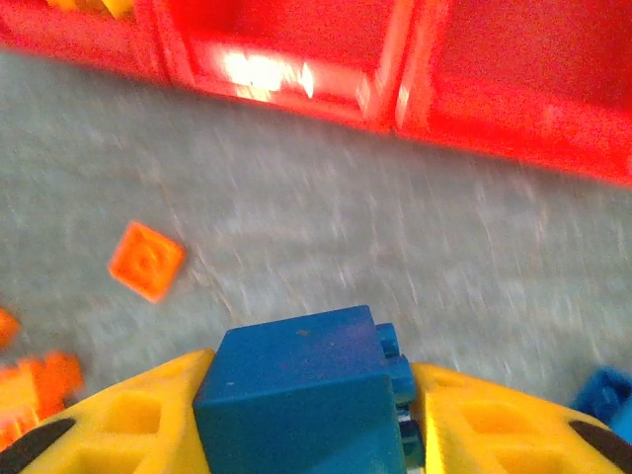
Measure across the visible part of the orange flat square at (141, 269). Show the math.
True size: about 3.5 cm
Edge pixels: (131, 289), (161, 234)
Size in pixels = sqrt((161 - 131)^2 + (289 - 234)^2) = 63 px
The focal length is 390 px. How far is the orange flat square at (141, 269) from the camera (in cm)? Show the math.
Depth = focal length * true size / size in pixels = 390 * 3.5 / 63 = 21.7 cm
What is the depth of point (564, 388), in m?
0.192
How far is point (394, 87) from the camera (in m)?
0.170
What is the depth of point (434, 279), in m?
0.206
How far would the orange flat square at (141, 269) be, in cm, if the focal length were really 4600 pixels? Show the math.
Depth = focal length * true size / size in pixels = 4600 * 3.5 / 63 = 255.6 cm
